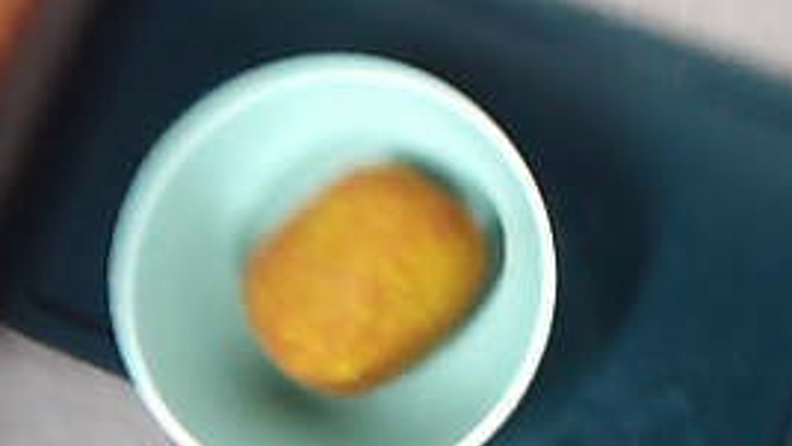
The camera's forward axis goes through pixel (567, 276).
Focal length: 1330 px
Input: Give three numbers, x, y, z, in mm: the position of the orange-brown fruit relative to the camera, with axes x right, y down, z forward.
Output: -55, -1, 370
